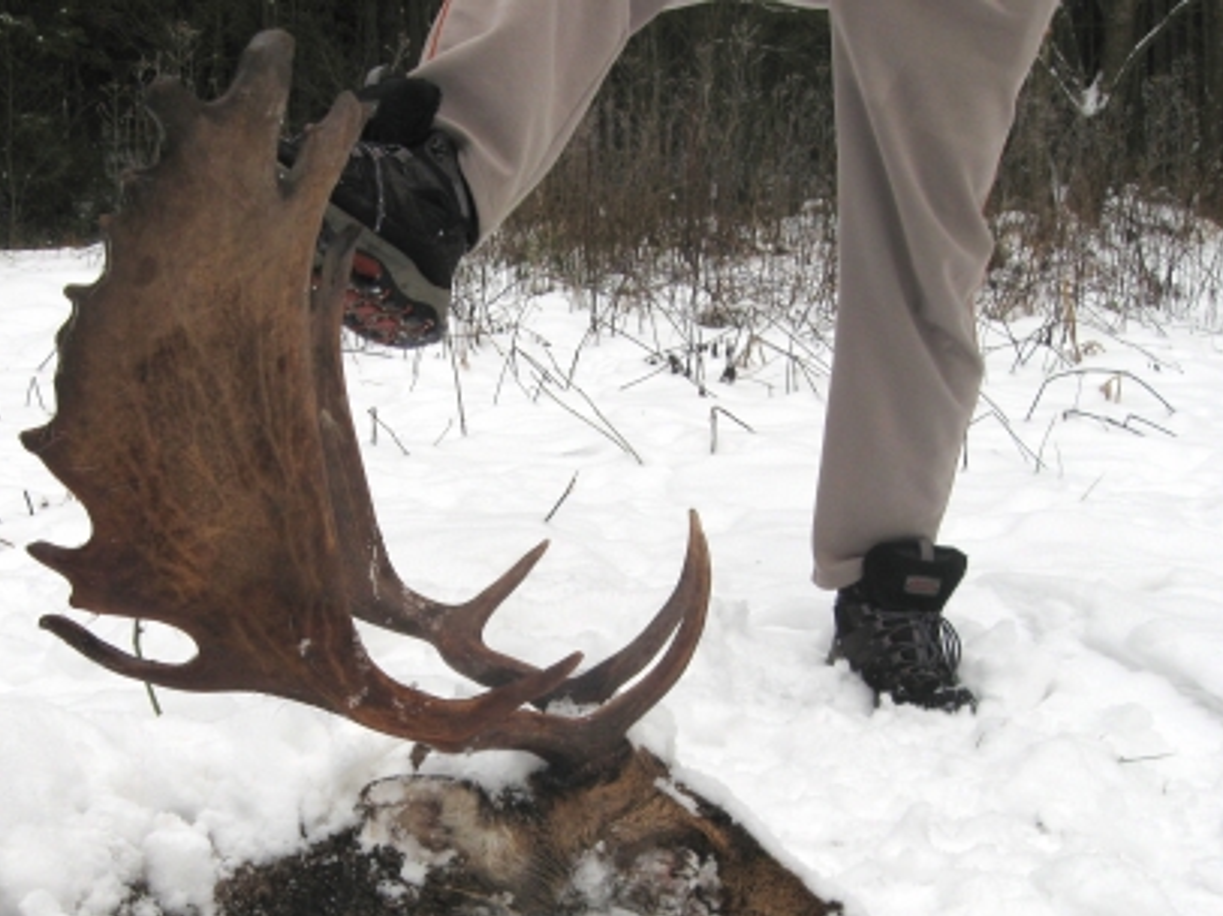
Operator: does the hiking boot at (402, 218) sit further than 170 centimetres away from the lens
Answer in JSON.
Robot: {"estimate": false}
Operator: From where this photo was taken, how far away is pixel (896, 869) in cm? Answer in JSON.
Robot: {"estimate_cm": 103.7}
Operator: Which one's nearer, pixel (1194, 860) or pixel (362, 842)? Answer in JSON.
Robot: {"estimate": "pixel (362, 842)"}
Operator: From this vantage point, how far off is pixel (558, 809) in cm? Answer in JSON.
Robot: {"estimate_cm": 89.7}
Operator: how far pixel (362, 842) from the hiking boot at (402, 218)
(in cm) Answer in JSON.
Robot: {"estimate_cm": 44.8}
Operator: Between pixel (896, 869) and pixel (1194, 860), what's the distance in cm? Answer in JSON.
Robot: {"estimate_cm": 20.5}
